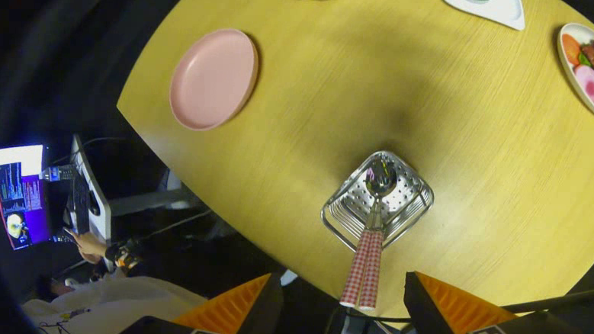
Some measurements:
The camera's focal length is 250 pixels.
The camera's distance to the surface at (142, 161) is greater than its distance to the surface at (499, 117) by 106.4 centimetres.
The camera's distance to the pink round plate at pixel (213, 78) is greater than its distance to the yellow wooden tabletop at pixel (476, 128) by 16.6 centimetres.
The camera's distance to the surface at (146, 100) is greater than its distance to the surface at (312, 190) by 16.7 centimetres.
